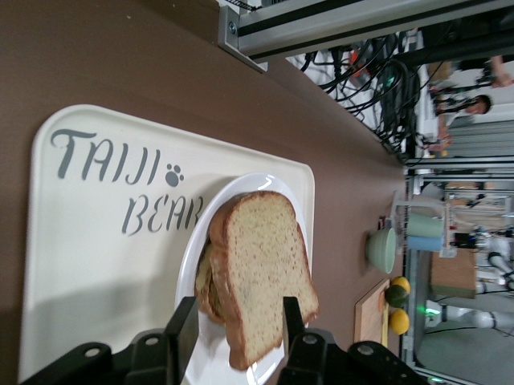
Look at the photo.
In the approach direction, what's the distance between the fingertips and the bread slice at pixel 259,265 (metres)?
~0.109 m.
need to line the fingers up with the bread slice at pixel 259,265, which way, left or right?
Right.
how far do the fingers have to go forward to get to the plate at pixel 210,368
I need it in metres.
~0.130 m.
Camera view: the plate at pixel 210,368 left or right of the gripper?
Left.
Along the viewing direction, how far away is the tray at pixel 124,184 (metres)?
~0.223 m.
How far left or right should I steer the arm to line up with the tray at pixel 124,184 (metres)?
0.087 m left.
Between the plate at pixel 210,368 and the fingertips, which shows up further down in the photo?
The plate at pixel 210,368.
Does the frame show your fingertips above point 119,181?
No.
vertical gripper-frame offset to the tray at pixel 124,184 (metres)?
0.065 m up.
